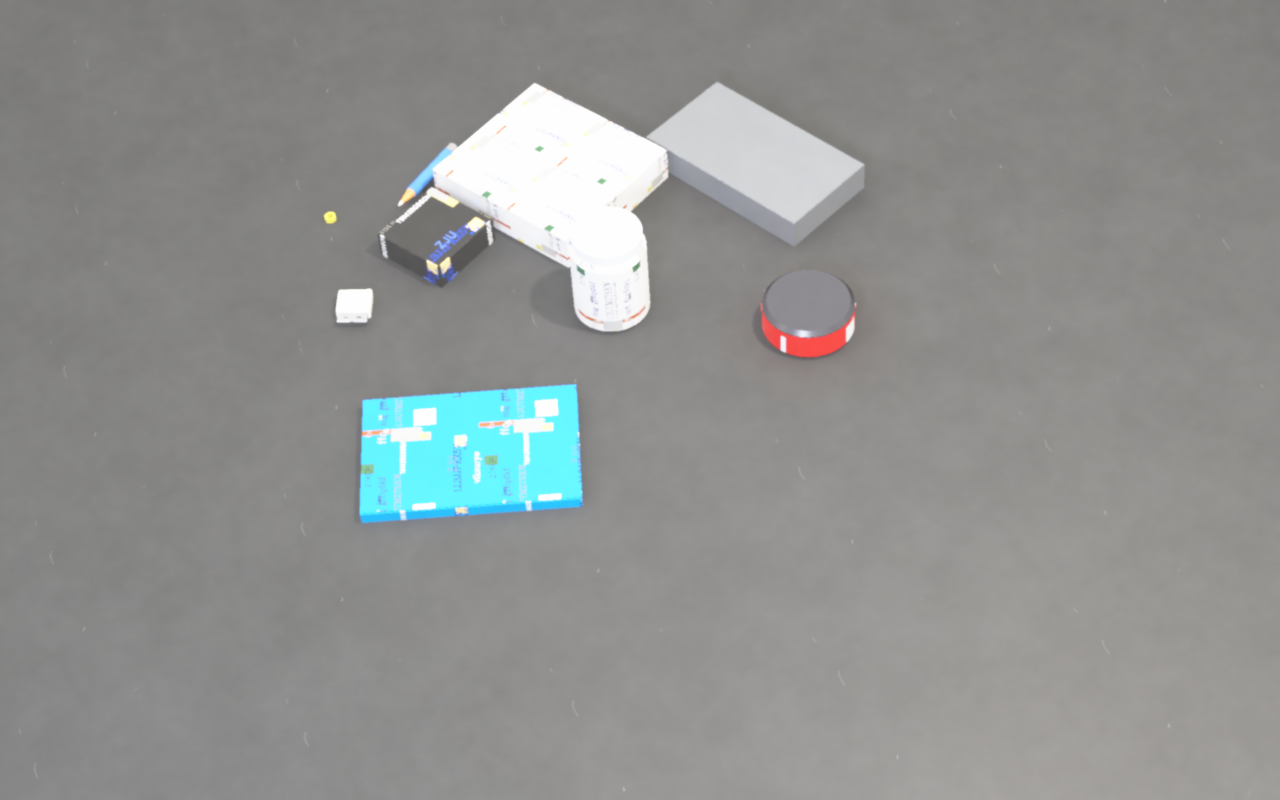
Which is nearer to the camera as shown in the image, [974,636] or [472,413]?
[974,636]

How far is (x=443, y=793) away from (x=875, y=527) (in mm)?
438

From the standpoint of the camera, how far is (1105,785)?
1866 mm

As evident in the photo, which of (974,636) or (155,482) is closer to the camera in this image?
(974,636)

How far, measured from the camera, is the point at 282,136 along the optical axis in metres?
2.409

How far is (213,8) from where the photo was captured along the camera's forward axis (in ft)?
8.361

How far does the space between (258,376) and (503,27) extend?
52.4 cm

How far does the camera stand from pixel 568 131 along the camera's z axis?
7.674 ft

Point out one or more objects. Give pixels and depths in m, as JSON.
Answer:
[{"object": "can", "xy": [808, 313], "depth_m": 2.165}]

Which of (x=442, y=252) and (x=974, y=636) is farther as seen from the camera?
(x=442, y=252)

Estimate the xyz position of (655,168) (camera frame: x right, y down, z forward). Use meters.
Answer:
(0.015, -0.224, 2.314)

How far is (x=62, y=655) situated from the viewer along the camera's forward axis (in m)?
1.997

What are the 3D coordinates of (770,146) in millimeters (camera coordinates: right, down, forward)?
(126, -246, 2318)

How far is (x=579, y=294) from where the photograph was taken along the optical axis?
2185 millimetres

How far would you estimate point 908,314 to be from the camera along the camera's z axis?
2.206m

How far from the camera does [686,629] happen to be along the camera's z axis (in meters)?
1.983

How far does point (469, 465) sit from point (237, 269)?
1.160ft

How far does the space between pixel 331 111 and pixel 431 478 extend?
0.515 m
